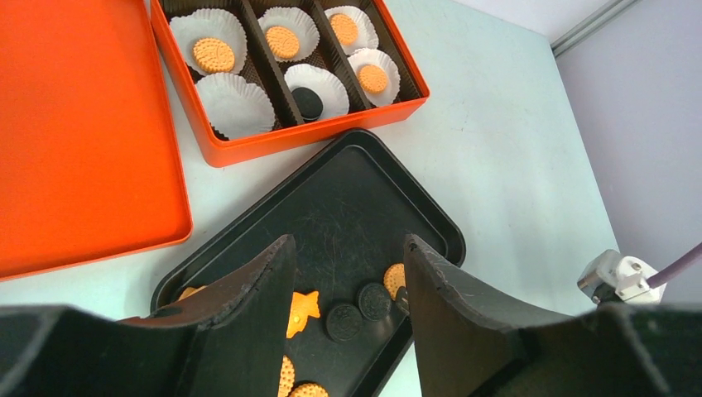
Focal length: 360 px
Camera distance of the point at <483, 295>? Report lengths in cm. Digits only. 8.2
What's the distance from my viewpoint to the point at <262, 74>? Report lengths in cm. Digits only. 44.2
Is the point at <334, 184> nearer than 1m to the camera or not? yes
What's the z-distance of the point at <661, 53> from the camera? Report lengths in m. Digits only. 0.707
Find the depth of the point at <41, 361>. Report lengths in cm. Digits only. 3.2
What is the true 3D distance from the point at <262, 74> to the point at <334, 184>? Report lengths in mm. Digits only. 164
